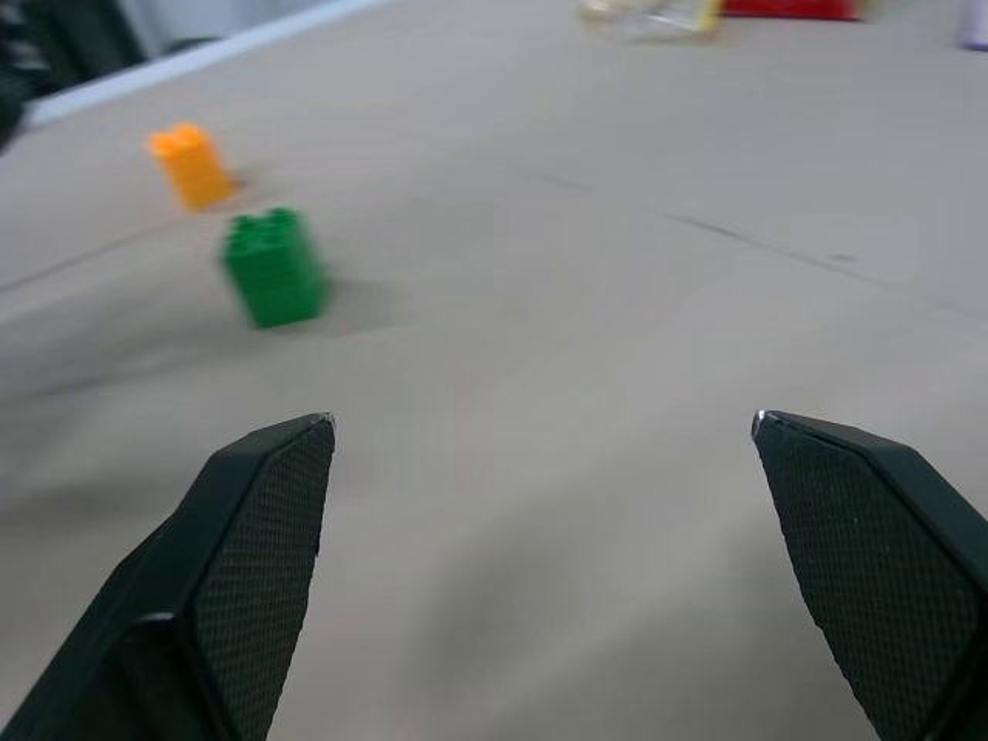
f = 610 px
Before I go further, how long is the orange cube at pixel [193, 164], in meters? around 0.05 meters
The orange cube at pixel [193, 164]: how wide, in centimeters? around 3 centimeters
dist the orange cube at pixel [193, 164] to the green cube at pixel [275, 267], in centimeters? around 16 centimeters
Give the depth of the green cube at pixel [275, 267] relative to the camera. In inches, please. around 9 inches
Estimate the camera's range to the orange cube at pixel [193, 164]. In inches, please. around 14 inches
